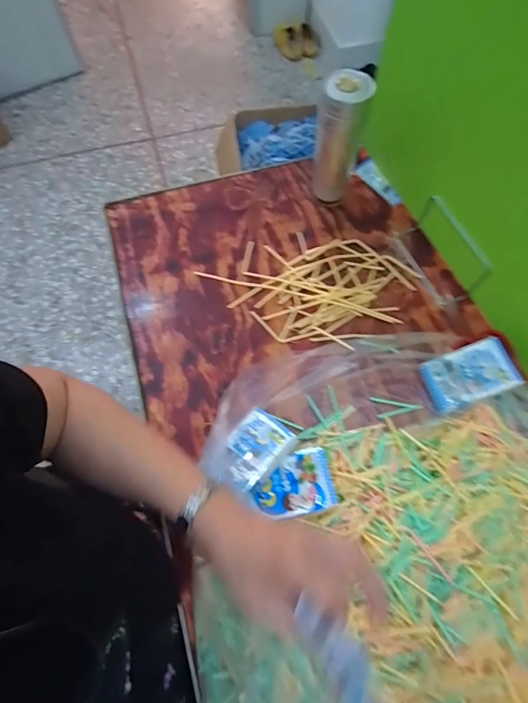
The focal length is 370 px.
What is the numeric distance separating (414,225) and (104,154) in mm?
1385

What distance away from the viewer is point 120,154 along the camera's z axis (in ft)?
5.009

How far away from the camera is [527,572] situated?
16.27 inches

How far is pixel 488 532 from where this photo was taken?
1.396 feet

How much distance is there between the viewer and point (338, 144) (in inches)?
22.25

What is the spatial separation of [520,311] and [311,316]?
70.2 centimetres

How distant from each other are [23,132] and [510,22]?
1.749 meters

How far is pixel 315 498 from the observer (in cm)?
42.1

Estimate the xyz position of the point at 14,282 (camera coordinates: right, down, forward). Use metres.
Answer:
(-0.876, -0.241, 1.334)

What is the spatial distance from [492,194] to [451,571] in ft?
2.658

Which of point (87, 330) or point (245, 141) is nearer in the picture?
point (245, 141)

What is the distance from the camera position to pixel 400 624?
14.56 inches

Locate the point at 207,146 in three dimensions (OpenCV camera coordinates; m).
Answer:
(-0.232, -0.839, 1.547)

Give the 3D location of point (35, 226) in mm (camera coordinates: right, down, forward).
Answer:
(-844, -461, 1404)

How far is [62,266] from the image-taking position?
1.353 metres

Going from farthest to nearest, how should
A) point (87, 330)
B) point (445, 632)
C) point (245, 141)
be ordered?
point (87, 330), point (245, 141), point (445, 632)

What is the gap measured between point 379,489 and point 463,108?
29.47 inches

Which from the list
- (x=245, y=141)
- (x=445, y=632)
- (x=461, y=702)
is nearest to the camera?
(x=461, y=702)

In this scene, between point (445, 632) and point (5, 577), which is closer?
point (5, 577)

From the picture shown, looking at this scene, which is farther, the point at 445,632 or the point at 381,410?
the point at 381,410

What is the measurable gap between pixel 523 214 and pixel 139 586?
1018mm

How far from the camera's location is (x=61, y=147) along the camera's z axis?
5.130ft

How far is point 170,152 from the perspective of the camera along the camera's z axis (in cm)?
150.7
